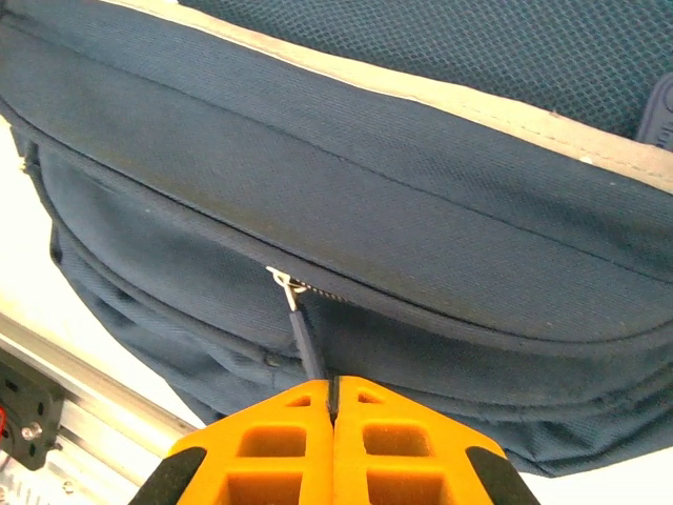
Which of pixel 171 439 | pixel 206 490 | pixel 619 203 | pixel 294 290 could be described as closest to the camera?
pixel 206 490

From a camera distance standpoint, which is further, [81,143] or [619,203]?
[81,143]

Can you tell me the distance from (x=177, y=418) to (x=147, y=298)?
171mm

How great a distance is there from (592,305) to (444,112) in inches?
2.31

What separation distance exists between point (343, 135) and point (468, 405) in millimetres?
82

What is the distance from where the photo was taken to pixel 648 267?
0.096 m

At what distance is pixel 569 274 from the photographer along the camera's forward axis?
0.099 metres

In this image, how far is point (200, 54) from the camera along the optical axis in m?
0.124

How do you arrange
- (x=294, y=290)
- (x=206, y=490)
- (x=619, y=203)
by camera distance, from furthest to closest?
1. (x=294, y=290)
2. (x=619, y=203)
3. (x=206, y=490)

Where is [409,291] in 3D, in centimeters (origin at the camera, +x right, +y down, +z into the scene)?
(1.9, 1.0, 10.3)

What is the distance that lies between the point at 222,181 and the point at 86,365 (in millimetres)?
261

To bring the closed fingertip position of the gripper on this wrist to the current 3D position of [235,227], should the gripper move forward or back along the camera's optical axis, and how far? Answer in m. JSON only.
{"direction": "forward", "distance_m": 0.022}

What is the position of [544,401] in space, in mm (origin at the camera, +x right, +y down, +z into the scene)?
(56, 41, 110)

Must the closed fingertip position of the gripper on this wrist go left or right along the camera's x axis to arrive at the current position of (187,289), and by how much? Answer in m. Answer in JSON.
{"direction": "left", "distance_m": 0.047}

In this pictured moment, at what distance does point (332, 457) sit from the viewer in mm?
62

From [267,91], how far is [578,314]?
0.331ft

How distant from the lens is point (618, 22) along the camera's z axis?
0.099 m

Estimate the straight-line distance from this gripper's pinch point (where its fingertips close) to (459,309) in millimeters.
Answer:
36

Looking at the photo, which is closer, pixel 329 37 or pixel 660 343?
pixel 660 343

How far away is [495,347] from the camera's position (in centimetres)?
10.5

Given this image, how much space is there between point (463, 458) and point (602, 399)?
2.97 inches

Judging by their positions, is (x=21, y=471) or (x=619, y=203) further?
(x=21, y=471)

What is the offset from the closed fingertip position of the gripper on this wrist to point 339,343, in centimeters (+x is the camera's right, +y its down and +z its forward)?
(0.1, -0.7, 2.4)

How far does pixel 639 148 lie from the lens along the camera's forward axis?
93 mm

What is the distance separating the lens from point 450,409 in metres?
0.114

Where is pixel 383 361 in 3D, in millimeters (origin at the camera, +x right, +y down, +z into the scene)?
(14, 31, 115)

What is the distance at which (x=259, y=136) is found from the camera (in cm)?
12.3
